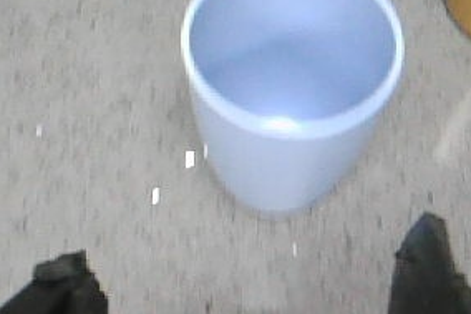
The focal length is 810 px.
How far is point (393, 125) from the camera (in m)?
0.390
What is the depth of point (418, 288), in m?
0.115
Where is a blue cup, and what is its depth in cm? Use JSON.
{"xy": [292, 47], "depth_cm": 34.0}
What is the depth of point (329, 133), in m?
0.268
